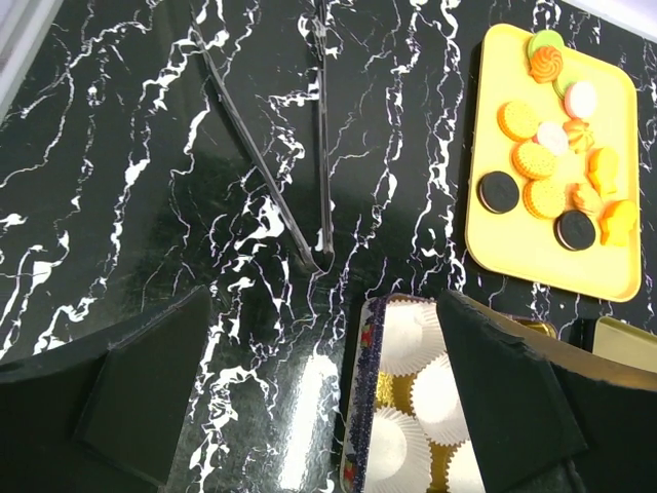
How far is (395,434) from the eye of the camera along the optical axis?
1.057 feet

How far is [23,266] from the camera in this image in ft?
1.032

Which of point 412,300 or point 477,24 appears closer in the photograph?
point 412,300

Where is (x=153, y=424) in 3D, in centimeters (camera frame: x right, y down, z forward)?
(-4.6, 4.6, 10.4)

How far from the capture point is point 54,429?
0.217 ft

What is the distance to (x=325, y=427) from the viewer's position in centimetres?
34.4

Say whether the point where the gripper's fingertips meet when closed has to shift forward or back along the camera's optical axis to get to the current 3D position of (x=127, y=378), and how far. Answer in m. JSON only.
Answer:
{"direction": "back", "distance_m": 0.060}

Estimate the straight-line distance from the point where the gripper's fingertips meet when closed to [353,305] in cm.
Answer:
22.7

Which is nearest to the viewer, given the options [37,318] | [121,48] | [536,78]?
[37,318]

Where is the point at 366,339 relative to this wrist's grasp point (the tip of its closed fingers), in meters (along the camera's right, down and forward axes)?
(0.032, 0.054, 0.182)

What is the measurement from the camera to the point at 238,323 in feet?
1.132

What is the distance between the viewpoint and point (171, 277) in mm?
340

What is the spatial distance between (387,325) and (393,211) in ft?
0.409

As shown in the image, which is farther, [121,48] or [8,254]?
[121,48]

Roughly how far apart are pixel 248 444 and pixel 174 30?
389 mm

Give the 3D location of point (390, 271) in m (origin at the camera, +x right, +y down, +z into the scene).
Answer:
(0.059, 0.021, 0.389)

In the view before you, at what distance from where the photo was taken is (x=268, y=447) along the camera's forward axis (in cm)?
33.0

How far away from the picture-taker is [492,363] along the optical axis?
106mm

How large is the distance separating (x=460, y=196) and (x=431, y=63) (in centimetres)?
16.2

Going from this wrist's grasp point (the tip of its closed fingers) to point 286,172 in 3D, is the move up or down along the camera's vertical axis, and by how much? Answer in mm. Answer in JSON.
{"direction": "up", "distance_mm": 94}

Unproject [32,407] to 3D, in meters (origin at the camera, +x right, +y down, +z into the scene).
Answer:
(-0.046, 0.024, 0.061)

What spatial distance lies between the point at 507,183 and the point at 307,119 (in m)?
0.224

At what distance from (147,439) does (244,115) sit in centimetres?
34.0

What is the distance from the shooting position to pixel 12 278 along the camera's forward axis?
311 mm

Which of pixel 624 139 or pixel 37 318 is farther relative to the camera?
pixel 624 139

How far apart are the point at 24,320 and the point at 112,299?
0.064m

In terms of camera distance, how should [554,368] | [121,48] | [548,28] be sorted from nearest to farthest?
[554,368]
[121,48]
[548,28]
